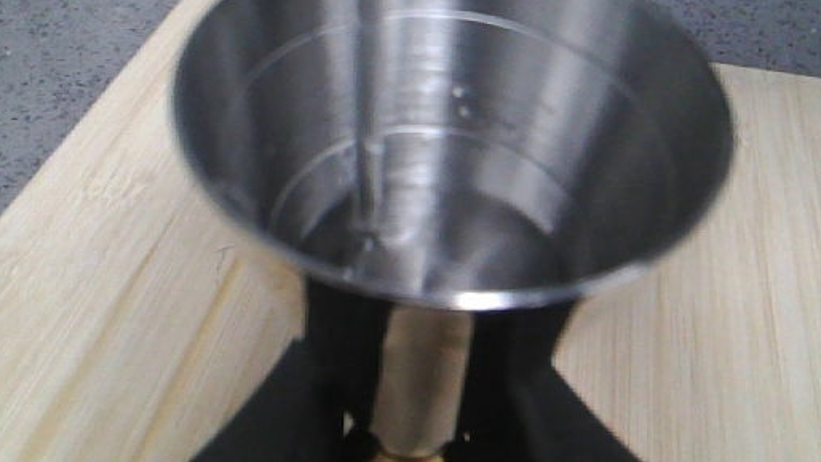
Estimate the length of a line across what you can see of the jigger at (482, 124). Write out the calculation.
True span ≈ 4.6 cm
Endpoints: (175, 78), (731, 162)
Span in the image = √((731 − 175)² + (162 − 78)²) = 562 px
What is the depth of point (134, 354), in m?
0.197
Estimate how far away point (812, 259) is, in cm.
22.7
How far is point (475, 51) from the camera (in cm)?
8.9
